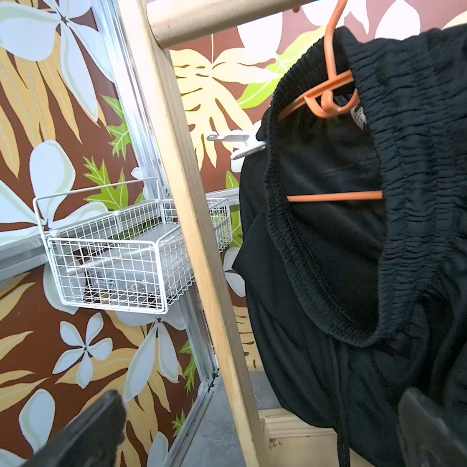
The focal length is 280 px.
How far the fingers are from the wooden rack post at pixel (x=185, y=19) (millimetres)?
252 mm.

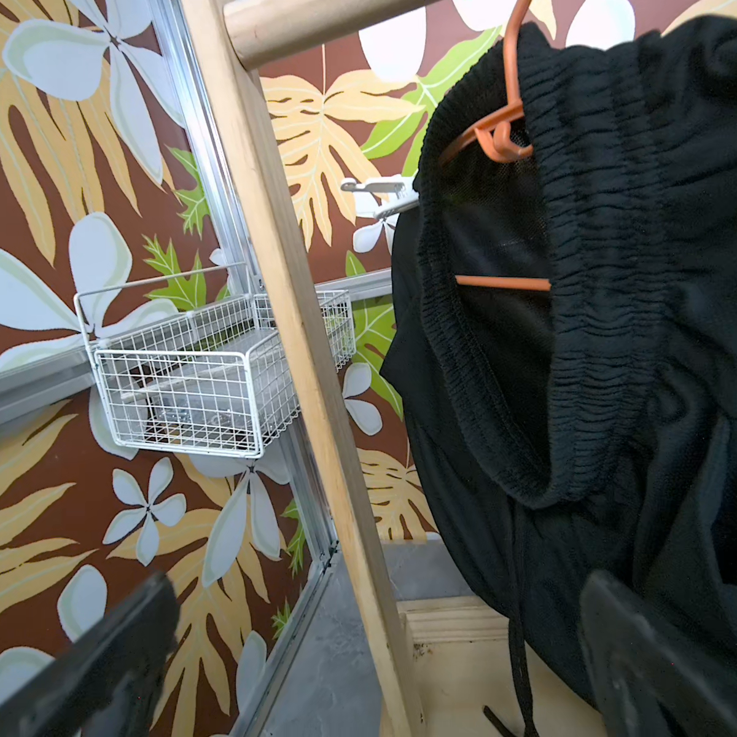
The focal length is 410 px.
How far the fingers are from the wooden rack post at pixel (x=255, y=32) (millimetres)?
255 mm.

